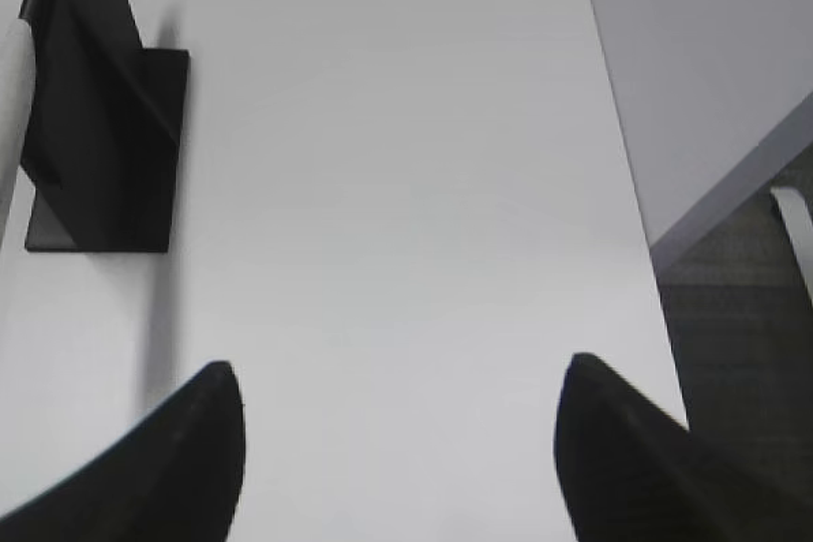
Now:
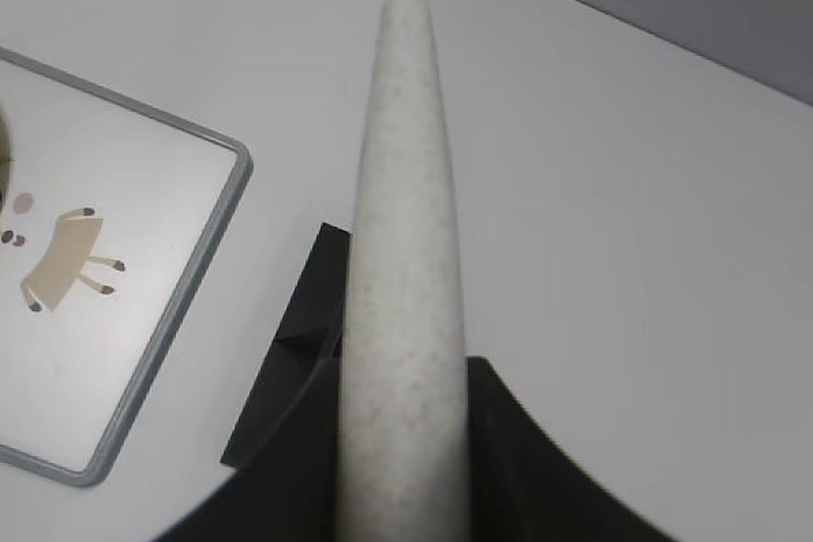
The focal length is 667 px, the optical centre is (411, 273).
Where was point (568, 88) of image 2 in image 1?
out of view
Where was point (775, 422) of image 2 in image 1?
[553, 79]
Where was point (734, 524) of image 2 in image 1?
[548, 164]
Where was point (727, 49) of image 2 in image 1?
out of view
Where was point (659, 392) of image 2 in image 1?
[440, 85]
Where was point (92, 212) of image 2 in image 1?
out of view
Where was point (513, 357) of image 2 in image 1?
[294, 95]
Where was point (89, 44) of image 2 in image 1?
out of view
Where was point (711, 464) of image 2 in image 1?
[508, 126]
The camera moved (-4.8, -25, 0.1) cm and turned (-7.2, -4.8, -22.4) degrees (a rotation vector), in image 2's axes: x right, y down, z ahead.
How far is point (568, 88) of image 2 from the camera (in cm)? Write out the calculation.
Match in image 1: out of view, so can't triangulate
Depth ≈ 50.4 cm
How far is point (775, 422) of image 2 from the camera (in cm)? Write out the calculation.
Match in image 1: (553, 79)
Lens distortion: small
Without the rotation = (553, 79) rotated by (7.2, 4.8, 22.4) degrees = (703, 66)
Disparity in y = 66 - 422 = -356 px
Pixels from centre = 66 - 273 = -207 px
Depth = (focal length × move down - pixels from centre × move ahead) / disparity = (667 × (-25) - (-207) × 0.1) / (-356) = (-16675 - (-20.7)) / (-356) = -16654.3 / (-356) = 46.8 cm
